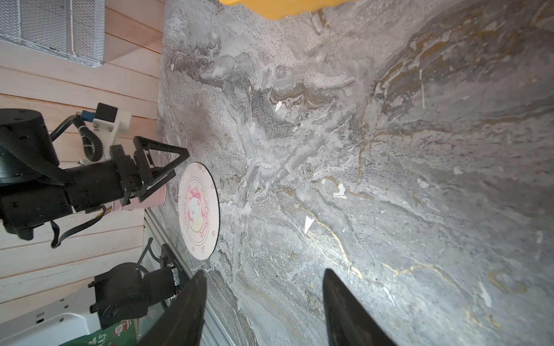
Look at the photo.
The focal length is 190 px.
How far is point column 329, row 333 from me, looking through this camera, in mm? 86
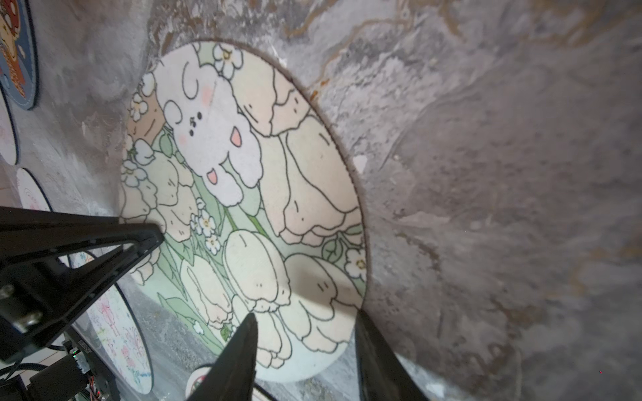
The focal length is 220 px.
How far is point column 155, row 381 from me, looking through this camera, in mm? 256
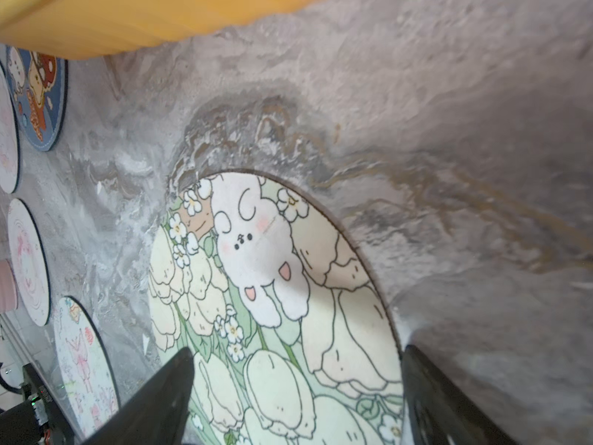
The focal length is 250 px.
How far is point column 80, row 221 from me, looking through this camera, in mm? 259
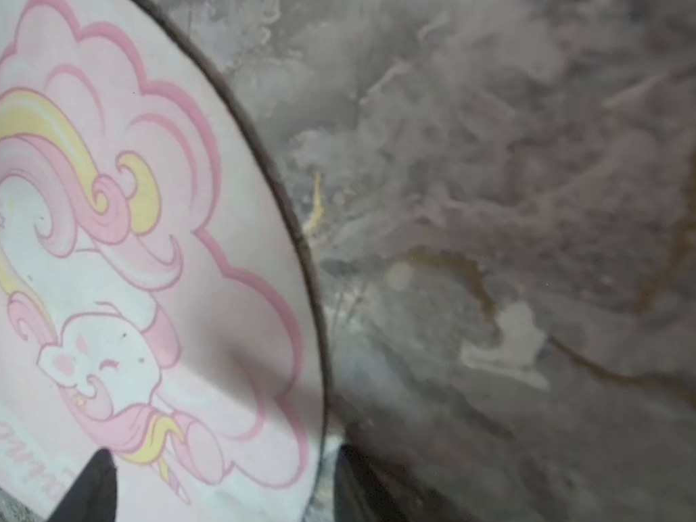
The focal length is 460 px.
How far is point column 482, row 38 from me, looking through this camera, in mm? 68
